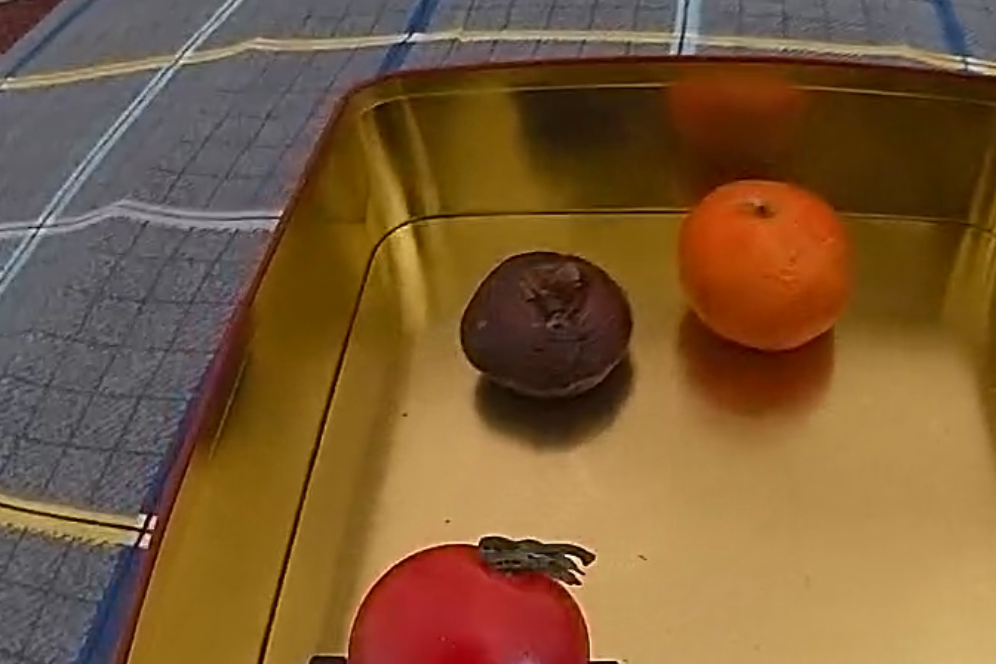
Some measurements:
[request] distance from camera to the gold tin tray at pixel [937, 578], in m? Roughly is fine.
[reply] 0.16 meters.
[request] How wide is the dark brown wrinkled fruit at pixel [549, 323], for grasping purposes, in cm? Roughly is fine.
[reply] 4 centimeters.
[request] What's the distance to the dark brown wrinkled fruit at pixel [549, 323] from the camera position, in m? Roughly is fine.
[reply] 0.19 meters.
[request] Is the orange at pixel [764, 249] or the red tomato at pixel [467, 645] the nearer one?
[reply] The red tomato.
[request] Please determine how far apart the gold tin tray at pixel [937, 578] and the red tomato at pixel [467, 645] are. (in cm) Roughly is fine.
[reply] 11 centimeters.
